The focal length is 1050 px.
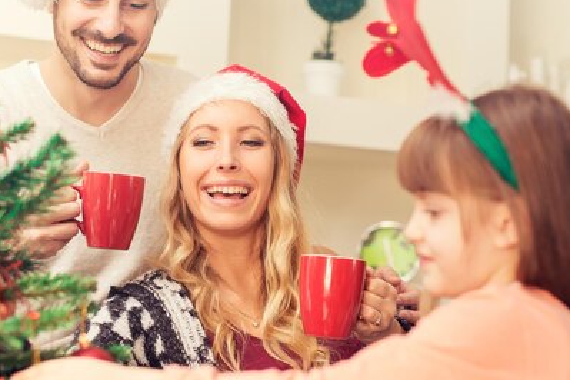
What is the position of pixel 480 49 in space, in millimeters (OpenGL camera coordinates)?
(542, 391, -2936)

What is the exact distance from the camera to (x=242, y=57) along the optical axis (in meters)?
3.06

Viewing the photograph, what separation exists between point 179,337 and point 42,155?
0.67 meters

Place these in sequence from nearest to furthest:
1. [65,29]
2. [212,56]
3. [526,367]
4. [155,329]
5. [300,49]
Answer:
[526,367]
[155,329]
[65,29]
[212,56]
[300,49]

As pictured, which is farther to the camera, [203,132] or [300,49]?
[300,49]

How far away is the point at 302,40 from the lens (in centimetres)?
312

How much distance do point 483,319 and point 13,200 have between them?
0.48 metres

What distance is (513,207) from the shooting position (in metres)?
1.07

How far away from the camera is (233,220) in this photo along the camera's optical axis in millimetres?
1843

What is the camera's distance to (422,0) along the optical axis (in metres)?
3.18

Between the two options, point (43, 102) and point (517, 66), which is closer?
point (43, 102)

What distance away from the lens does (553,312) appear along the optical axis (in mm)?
1070

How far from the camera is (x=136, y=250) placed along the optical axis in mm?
2035

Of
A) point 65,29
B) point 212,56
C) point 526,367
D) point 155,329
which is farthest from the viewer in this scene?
point 212,56

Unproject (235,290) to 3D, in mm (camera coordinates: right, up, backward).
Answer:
(-91, -182, -1902)

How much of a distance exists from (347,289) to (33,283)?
23.5 inches

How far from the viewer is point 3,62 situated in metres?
2.67

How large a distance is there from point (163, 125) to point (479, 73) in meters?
1.11

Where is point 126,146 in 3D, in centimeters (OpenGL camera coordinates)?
(-32, 9, -210)

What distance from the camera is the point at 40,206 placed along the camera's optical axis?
3.43 feet

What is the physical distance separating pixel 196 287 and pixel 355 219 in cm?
141

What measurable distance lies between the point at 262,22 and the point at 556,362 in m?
2.16

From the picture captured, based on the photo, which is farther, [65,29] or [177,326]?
[65,29]
